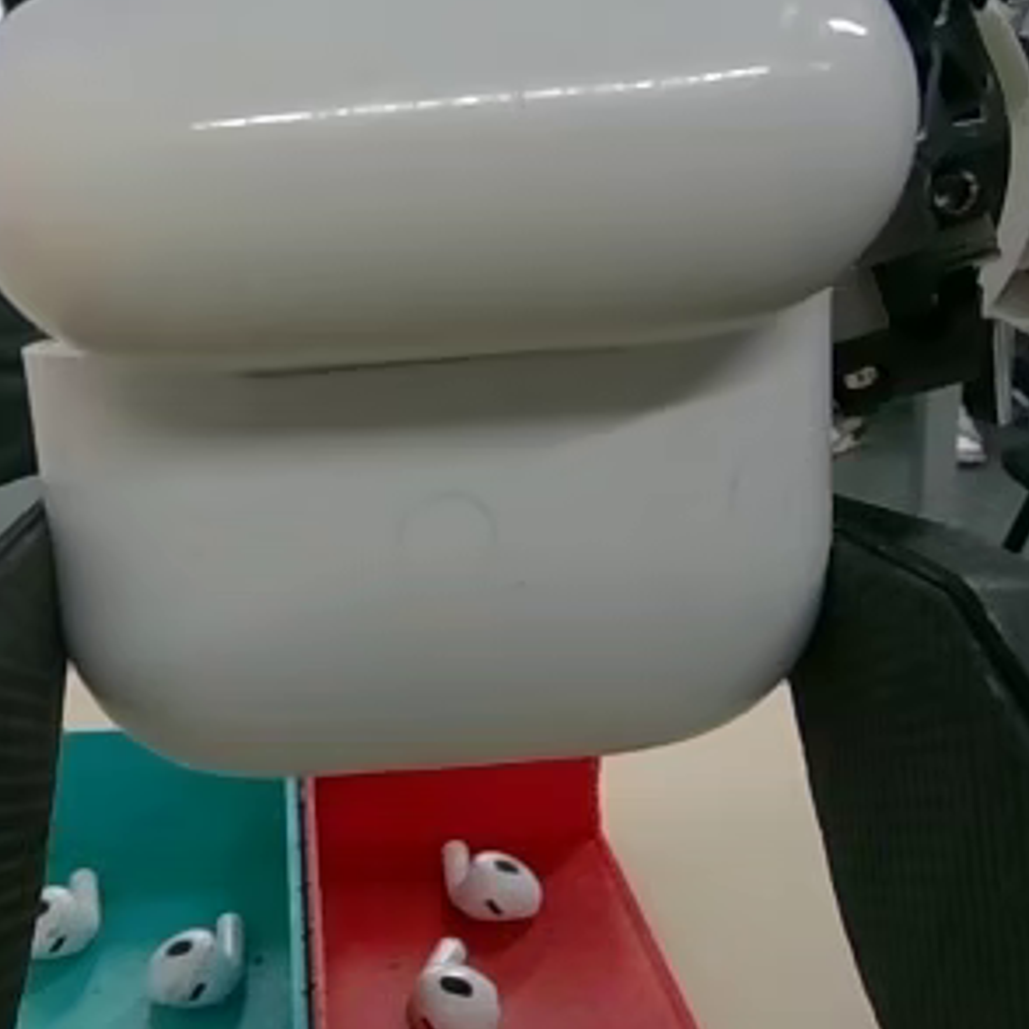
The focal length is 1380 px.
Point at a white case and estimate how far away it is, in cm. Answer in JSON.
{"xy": [435, 383], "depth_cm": 8.5}
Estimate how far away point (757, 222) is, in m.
0.074
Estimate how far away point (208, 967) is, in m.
0.314
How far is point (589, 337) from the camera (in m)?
0.080
